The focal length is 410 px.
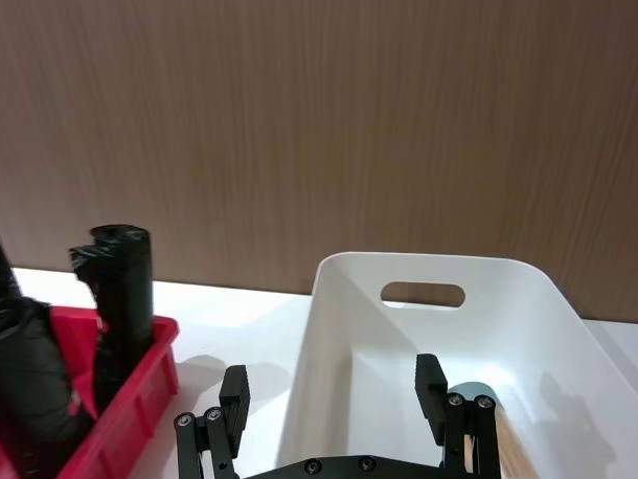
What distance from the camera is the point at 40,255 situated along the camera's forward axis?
1.867 feet

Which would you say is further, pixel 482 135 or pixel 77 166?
pixel 77 166

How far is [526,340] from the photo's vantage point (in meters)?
0.360

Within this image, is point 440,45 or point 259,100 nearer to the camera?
point 440,45

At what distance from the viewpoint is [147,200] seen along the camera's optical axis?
0.499m

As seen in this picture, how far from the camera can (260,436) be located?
0.341 metres

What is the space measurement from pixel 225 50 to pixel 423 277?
0.953 feet

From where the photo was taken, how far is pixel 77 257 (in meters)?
0.301

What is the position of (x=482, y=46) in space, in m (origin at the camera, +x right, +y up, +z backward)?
(0.143, 0.169, -0.358)

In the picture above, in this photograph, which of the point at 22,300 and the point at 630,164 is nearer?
the point at 22,300

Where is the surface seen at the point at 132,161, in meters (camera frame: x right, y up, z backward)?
(-0.216, 0.090, -0.478)

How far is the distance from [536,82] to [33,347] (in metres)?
0.423

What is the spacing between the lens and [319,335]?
336mm

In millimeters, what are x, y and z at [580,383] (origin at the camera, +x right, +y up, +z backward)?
(180, -99, -278)

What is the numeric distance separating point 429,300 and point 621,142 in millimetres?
251

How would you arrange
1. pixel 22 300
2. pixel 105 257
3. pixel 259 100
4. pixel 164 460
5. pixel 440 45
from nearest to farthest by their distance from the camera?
pixel 22 300 < pixel 105 257 < pixel 164 460 < pixel 440 45 < pixel 259 100

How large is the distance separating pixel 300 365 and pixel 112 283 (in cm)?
16.3

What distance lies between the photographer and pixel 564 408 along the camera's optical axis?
29.7cm

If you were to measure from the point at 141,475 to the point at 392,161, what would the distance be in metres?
0.353

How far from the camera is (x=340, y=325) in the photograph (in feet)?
1.311

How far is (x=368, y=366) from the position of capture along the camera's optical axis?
15.98 inches

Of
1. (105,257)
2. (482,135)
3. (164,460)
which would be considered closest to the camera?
(105,257)

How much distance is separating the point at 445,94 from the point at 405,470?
352mm
